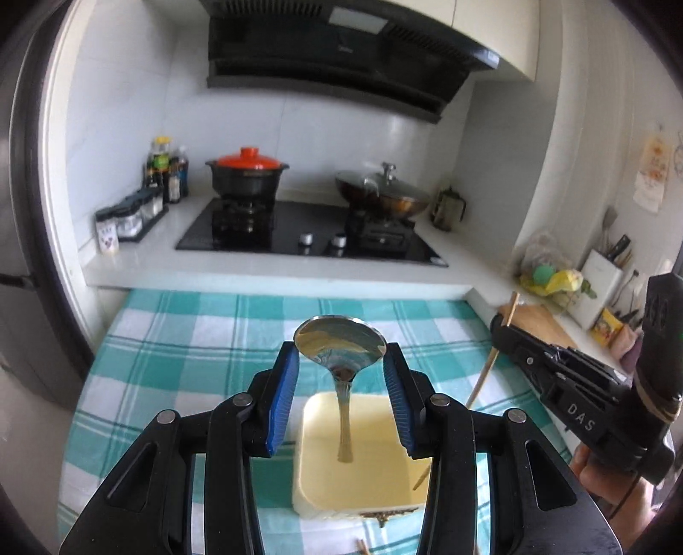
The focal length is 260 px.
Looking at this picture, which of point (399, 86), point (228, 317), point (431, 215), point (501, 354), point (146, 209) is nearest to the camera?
point (228, 317)

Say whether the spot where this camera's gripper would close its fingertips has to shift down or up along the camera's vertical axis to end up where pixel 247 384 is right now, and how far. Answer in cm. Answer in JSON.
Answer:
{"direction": "down", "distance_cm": 12.5}

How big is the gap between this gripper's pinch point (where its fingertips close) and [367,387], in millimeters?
319

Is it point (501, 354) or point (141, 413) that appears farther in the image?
point (501, 354)

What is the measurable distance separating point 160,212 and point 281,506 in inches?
33.01

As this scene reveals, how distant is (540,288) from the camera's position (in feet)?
2.218

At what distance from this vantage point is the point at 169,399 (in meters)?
0.309

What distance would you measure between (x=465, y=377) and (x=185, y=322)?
56.0 cm

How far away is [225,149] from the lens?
0.847m

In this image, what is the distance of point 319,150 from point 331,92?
0.243 meters

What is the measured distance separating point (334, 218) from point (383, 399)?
2.313ft

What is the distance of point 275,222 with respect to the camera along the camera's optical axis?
764 mm

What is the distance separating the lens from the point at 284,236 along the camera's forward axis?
69.8cm

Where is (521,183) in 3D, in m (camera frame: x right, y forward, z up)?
(0.623, 0.698, 0.340)

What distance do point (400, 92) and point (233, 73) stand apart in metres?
0.592

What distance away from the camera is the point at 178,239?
59.2 cm

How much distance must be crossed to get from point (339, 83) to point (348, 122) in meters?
0.182

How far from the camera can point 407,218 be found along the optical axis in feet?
2.591

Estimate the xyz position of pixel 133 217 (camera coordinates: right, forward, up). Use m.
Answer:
(-0.537, 0.519, 0.171)

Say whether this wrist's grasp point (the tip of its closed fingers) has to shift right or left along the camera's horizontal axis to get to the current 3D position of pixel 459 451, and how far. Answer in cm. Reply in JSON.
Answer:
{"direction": "right", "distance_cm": 3.1}

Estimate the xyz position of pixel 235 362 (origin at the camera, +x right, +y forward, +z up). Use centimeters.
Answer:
(-17.3, 40.4, -13.3)

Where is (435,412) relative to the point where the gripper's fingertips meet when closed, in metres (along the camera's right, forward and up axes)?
(0.030, -0.060, -0.005)

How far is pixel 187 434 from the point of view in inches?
2.47

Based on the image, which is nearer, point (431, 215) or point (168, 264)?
point (168, 264)

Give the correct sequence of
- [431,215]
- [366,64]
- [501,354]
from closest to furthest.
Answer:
[501,354] < [366,64] < [431,215]

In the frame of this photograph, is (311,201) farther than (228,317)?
Yes

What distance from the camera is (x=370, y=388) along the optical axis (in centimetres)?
41.5
